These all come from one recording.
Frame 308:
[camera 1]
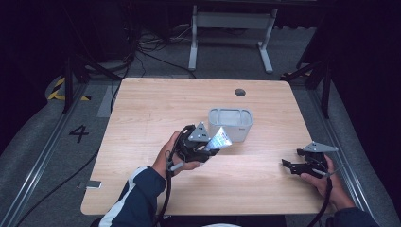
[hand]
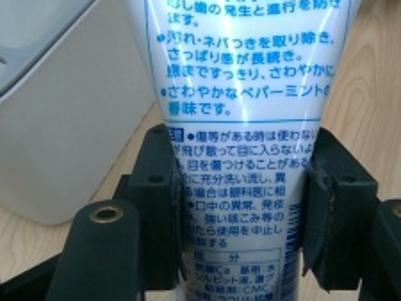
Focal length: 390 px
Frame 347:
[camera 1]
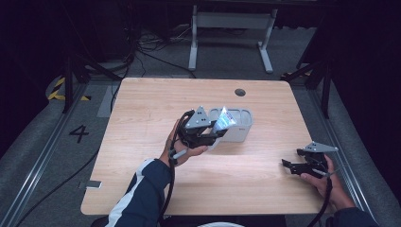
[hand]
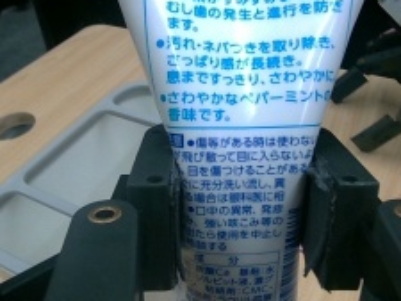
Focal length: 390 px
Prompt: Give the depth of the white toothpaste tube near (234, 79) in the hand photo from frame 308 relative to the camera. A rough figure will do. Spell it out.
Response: eight centimetres

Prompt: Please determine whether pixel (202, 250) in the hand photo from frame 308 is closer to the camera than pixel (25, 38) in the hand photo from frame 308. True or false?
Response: true

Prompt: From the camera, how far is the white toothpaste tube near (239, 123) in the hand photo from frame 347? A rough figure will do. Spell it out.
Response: eight centimetres

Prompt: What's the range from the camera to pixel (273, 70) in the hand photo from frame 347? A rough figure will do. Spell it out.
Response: eight centimetres

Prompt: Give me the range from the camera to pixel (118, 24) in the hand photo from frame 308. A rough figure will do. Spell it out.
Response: twenty centimetres

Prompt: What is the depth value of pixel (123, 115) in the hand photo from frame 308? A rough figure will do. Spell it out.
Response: twenty-four centimetres

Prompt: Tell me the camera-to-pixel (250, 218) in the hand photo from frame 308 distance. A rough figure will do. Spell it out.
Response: nine centimetres

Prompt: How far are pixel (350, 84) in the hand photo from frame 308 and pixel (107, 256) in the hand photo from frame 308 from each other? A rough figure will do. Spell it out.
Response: twenty-six centimetres

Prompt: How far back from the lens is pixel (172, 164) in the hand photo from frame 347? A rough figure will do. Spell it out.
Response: nine centimetres

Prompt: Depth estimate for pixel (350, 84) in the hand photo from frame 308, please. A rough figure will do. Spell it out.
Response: twenty-eight centimetres

